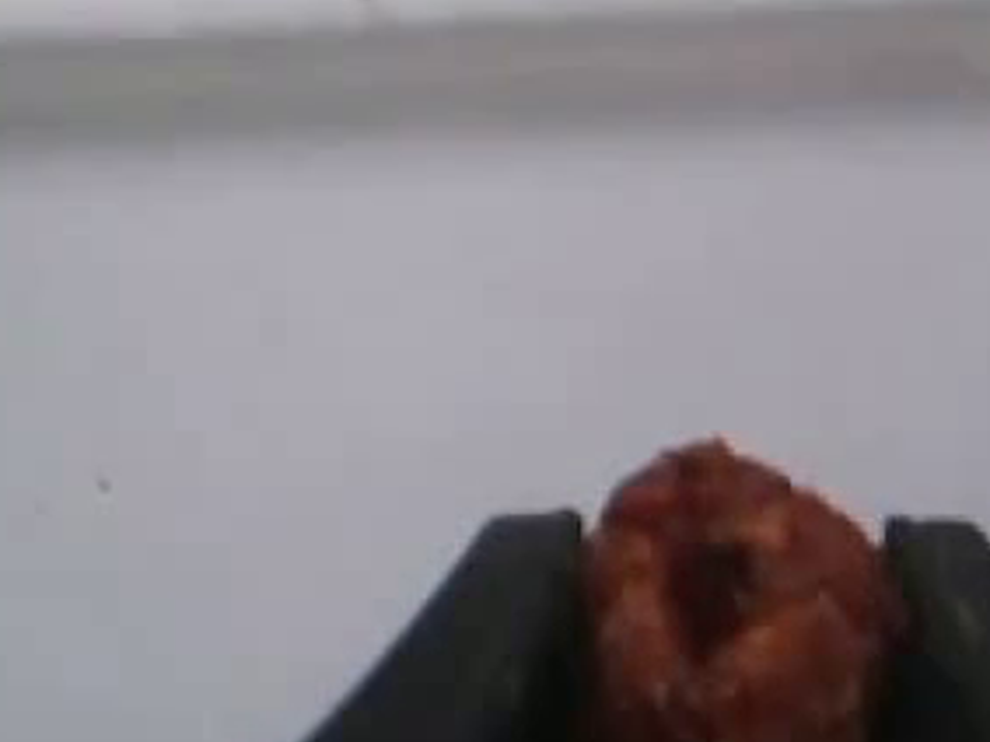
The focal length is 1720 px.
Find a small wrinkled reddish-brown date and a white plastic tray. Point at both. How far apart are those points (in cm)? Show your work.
Small wrinkled reddish-brown date: at (746, 614), depth: about 10.1 cm
White plastic tray: at (92, 341), depth: about 20.6 cm
Difference across the image: about 7.7 cm
Depth difference = 20.6 - 10.1 = 10.5 cm
Straight-line distance = sqrt(difference across the image^2 + depth difference^2) = sqrt(7.7^2 + 10.5^2) = 13.0 cm
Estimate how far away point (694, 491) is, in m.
0.11
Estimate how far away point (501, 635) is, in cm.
9.6
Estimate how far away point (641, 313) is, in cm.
20.0
